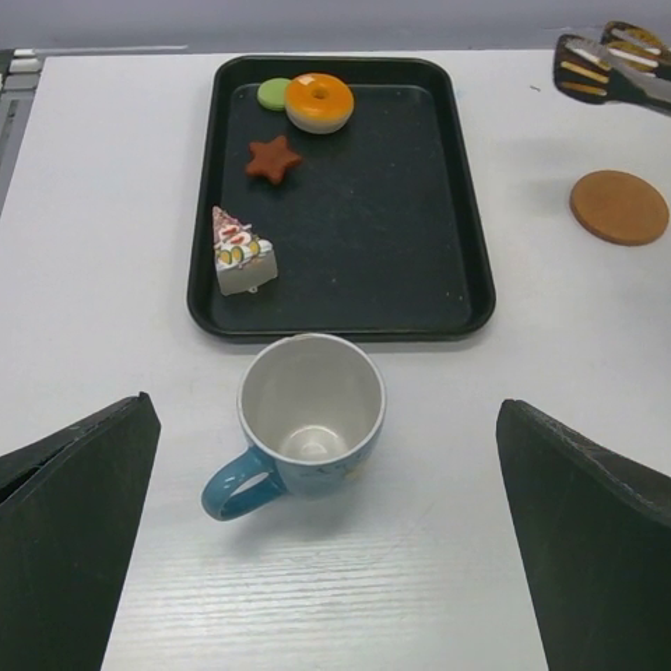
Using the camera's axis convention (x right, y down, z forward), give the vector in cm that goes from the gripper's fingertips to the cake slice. (-7.3, -7.5, 31.9)
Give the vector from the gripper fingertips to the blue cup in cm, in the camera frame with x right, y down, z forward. (-1.8, 1.1, 23.8)
